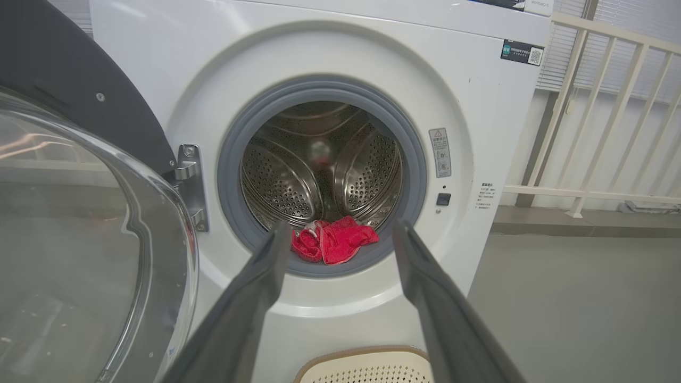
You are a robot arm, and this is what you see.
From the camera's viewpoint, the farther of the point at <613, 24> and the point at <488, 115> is the point at <613, 24>.
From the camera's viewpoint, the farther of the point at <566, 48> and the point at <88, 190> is the point at <566, 48>.
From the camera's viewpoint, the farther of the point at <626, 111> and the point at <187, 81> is the point at <626, 111>.
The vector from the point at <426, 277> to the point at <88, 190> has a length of 299 millimetres.
